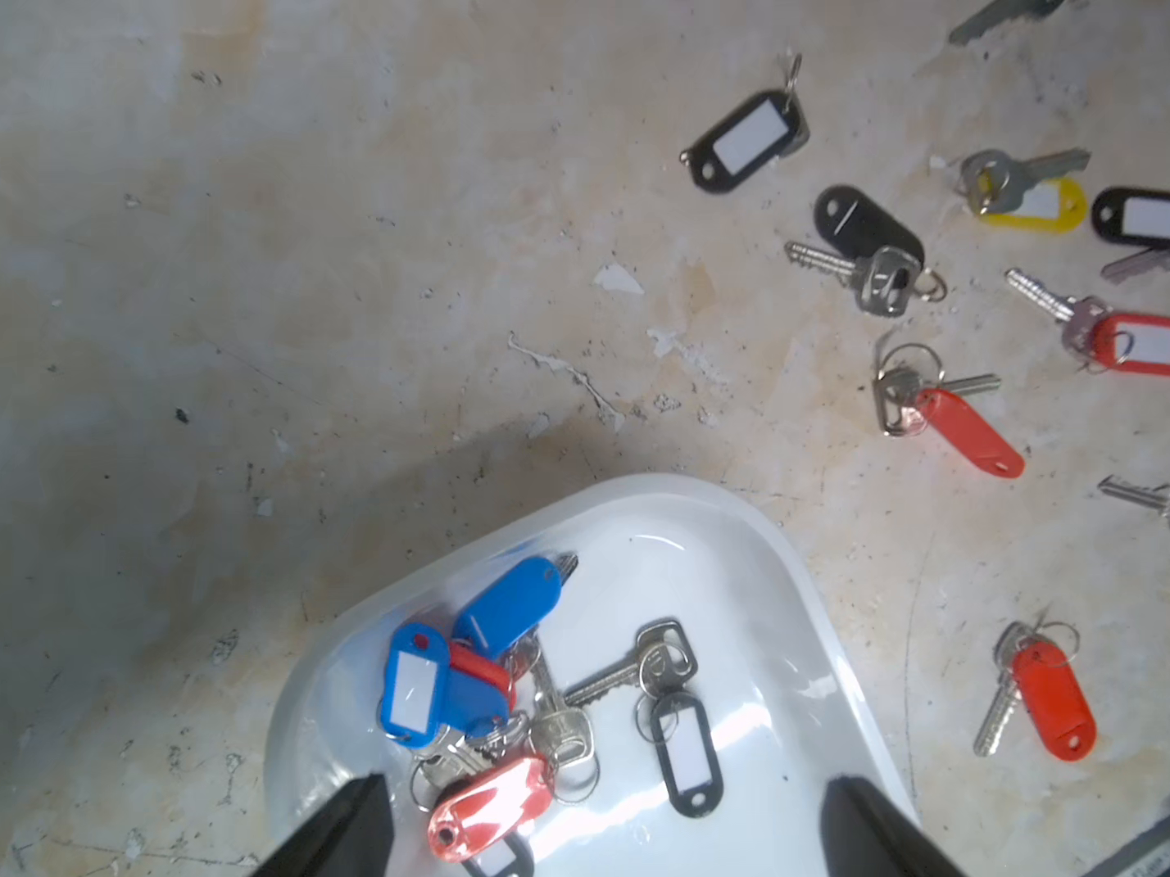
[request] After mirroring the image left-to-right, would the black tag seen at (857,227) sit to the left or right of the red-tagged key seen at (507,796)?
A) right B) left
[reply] B
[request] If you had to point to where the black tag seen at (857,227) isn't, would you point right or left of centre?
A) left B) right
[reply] A
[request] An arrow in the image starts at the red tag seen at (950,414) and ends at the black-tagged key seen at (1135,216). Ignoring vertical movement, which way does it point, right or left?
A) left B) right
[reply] B
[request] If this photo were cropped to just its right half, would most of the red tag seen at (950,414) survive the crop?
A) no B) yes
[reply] B
